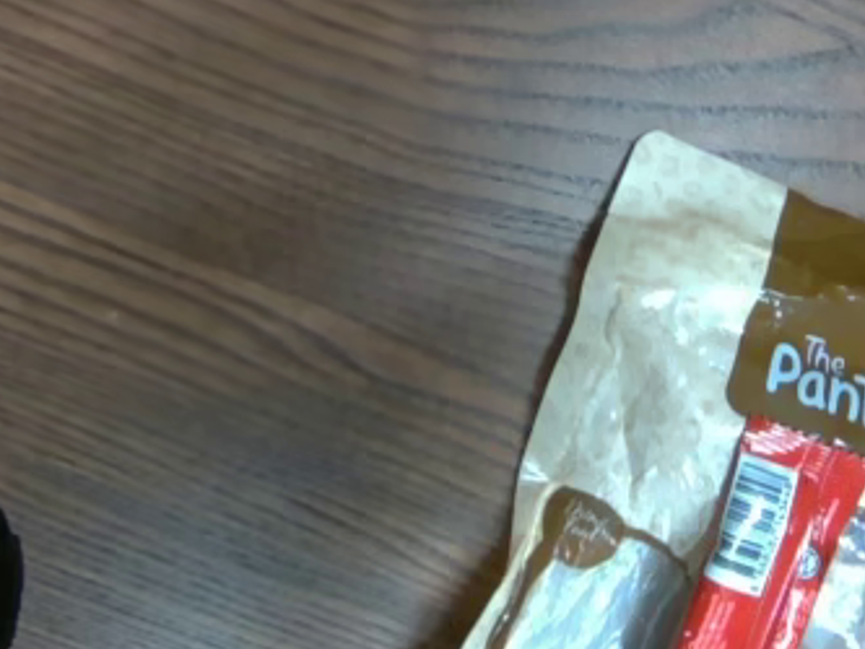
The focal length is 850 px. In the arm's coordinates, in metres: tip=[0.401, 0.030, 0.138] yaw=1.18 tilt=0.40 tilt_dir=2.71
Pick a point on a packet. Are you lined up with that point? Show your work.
Packet: at (803, 320)
Spot straight below the gripper: (438, 345)
Error right in the image ~ 0.094 m
Error up in the image ~ 0.011 m
Image right, in the arm's axes = (cos(yaw), sin(yaw)) = (cos(1.18), sin(1.18)) = (0.381, 0.925)
Image up, in the arm's axes = (-sin(yaw), cos(yaw)) = (-0.925, 0.381)
Move = error right * image right + error up * image up = 0.094 * (0.381, 0.925) + 0.011 * (-0.925, 0.381) = (0.026, 0.091) m
Target = tip + move = (0.401, 0.030) + (0.026, 0.091) = (0.427, 0.121) m
Distance to move = sqrt(0.026**2 + 0.091**2) = 0.095 m
Lined up (within 0.02 m)? 0.095 >= 0.02, so no
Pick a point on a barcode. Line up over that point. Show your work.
Barcode: at (764, 484)
Spot straight below the gripper: (438, 345)
Error right in the image ~ 0.081 m
Error up in the image ~ -0.029 m
Image right, in the arm's axes = (cos(yaw), sin(yaw)) = (cos(1.18), sin(1.18)) = (0.381, 0.925)
Image up, in the arm's axes = (-sin(yaw), cos(yaw)) = (-0.925, 0.381)
Move = error right * image right + error up * image up = 0.081 * (0.381, 0.925) + (-0.029) * (-0.925, 0.381) = (0.058, 0.064) m
Target = tip + move = (0.401, 0.030) + (0.058, 0.064) = (0.459, 0.094) m
Distance to move = sqrt(0.058**2 + 0.064**2) = 0.086 m
Lined up already (within 0.02 m)? 0.086 >= 0.02, so no
